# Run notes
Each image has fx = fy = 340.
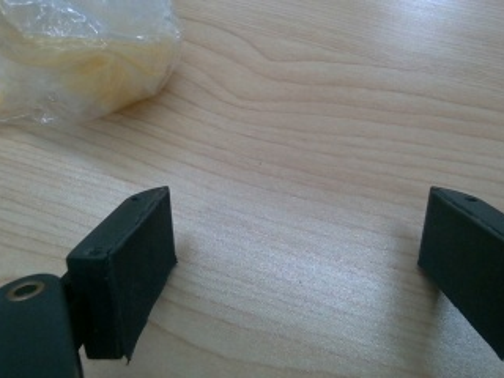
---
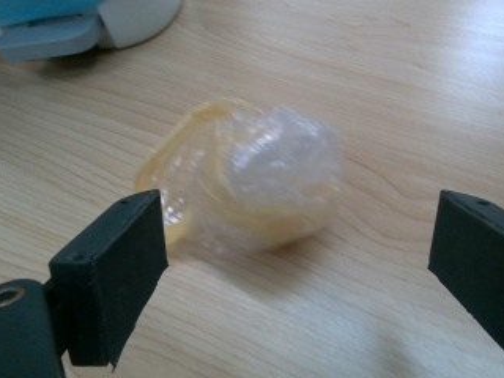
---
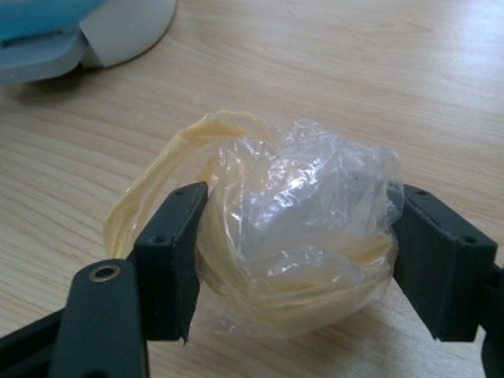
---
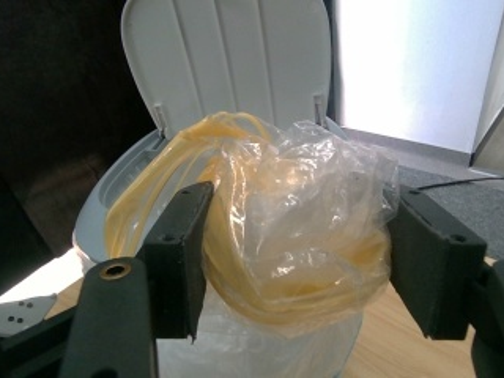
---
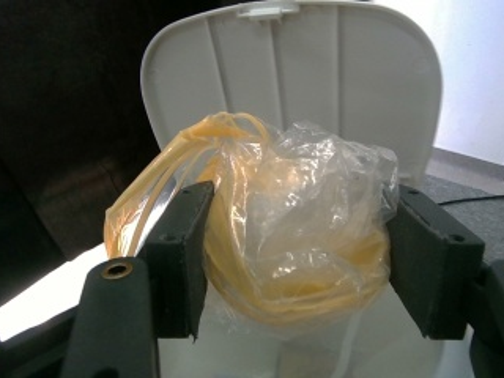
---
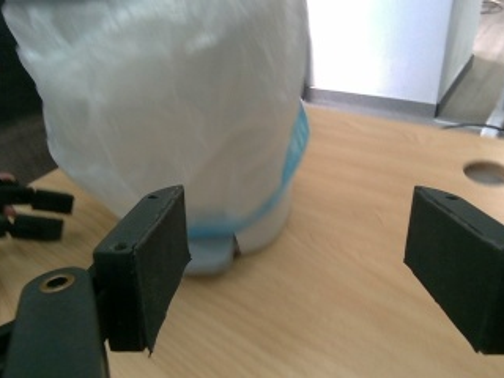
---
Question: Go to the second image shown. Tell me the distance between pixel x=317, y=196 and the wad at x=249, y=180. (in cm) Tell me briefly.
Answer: It's about 2.9 centimeters.

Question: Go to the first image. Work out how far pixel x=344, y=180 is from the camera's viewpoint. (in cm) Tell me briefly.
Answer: Its depth is about 11.6 centimeters.

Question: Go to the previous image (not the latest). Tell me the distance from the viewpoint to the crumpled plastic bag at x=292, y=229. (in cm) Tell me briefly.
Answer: It's 8.7 centimeters away.

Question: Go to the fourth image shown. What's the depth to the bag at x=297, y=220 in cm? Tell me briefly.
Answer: The bag at x=297, y=220 sits about 8.7 centimeters away.

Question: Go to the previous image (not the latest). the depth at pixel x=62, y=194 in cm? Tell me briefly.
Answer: It's about 113.8 centimeters away.

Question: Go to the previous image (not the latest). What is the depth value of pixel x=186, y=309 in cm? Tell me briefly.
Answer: Roughly 7.4 centimeters.

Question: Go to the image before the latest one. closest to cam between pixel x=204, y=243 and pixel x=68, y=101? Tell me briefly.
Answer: Pixel x=204, y=243 sits closer.

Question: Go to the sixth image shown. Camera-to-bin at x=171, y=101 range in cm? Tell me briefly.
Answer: Roughly 19.7 centimeters from the viewpoint.

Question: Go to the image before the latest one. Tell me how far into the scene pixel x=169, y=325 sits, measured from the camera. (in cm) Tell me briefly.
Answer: Maybe 7.5 centimeters.

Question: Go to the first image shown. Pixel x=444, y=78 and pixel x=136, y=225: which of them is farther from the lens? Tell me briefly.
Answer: Pixel x=444, y=78, it's more distant.

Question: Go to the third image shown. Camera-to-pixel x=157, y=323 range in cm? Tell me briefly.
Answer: Roughly 7.2 centimeters.

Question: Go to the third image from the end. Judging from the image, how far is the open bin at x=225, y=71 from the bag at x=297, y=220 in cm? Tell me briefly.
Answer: Looks like 22.6 centimeters.

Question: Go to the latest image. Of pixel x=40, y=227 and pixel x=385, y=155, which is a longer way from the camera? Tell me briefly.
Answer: Pixel x=385, y=155, I'd say.

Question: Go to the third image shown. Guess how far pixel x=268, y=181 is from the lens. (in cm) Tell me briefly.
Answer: About 9.3 centimeters.

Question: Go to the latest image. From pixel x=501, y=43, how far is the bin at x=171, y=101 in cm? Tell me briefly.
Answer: About 290.2 centimeters, straight-line.

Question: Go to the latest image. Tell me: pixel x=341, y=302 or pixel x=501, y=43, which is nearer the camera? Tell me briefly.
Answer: Pixel x=341, y=302, I think.

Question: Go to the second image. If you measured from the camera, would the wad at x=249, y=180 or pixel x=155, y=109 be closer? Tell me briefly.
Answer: The wad at x=249, y=180.

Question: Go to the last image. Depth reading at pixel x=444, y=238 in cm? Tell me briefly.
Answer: That's 8.3 centimeters.

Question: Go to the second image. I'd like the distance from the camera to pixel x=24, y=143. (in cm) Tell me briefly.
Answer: 21.5 centimeters, roughly.

